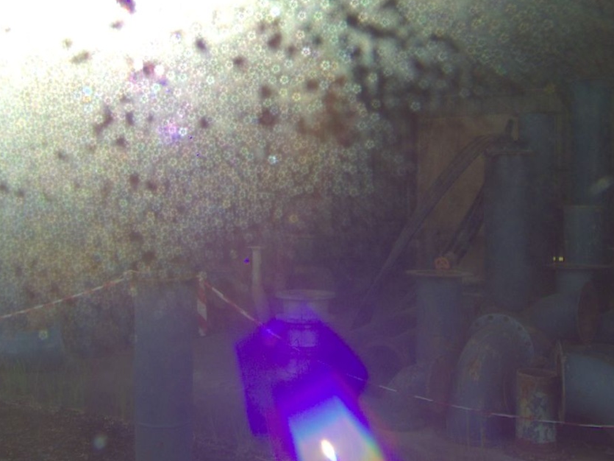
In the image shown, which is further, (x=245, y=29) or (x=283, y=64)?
(x=283, y=64)

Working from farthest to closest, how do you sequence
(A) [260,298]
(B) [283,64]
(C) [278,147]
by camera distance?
1. (C) [278,147]
2. (B) [283,64]
3. (A) [260,298]

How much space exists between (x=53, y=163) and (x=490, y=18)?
28.1 ft

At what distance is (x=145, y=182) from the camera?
16.2 meters

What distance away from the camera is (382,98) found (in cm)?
1909

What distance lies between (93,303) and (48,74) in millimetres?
13289

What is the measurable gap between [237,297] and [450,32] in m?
8.10

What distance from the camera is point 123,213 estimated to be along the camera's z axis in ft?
40.2

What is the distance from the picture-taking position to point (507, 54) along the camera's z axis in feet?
49.0

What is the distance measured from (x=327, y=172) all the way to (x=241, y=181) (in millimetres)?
2375

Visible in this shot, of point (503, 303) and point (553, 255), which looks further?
point (553, 255)

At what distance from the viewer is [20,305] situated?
653cm

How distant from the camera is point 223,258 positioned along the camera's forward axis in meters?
9.48

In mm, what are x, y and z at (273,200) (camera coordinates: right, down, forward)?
(-991, -825, 20692)

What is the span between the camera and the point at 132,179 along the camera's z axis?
15.8 metres

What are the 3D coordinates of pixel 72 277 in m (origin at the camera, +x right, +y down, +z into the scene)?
(-2.33, 0.46, 6.95)

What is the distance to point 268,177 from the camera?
2073 centimetres

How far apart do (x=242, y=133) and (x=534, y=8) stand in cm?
1078

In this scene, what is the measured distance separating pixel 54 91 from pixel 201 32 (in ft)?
25.0

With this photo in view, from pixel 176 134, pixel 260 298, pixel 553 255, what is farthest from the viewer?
pixel 176 134

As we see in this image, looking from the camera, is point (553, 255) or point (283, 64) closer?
point (553, 255)

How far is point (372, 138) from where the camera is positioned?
63.5 ft

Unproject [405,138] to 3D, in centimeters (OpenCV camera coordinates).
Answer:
(248, -229, 1899)
